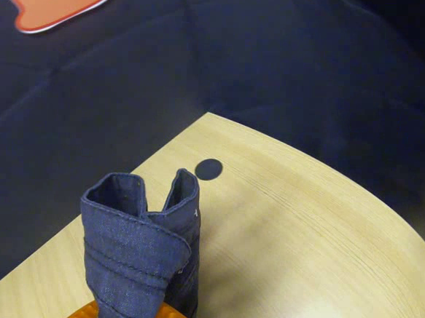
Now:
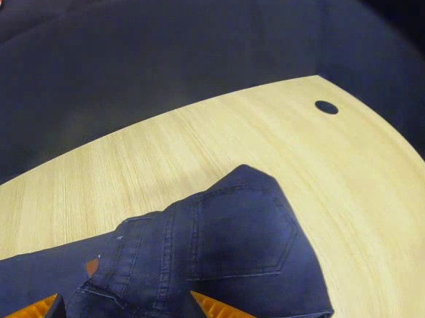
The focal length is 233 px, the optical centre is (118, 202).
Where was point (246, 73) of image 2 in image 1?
[119, 157]
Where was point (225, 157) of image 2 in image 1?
hidden
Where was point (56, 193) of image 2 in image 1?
[6, 308]
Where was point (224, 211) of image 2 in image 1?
out of view
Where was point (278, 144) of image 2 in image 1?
hidden
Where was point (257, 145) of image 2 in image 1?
hidden
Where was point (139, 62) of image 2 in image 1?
[11, 199]
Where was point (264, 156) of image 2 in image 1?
hidden
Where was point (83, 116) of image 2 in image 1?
out of view
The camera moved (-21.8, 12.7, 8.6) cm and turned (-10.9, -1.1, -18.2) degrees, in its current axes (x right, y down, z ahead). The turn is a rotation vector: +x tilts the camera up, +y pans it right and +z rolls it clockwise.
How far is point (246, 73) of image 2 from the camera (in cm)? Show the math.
Match in image 1: (119, 157)
Lens distortion: too large to triangulate
Depth: about 37.6 cm
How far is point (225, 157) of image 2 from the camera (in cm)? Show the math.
Match in image 1: hidden, so can't triangulate
Depth: about 33.9 cm
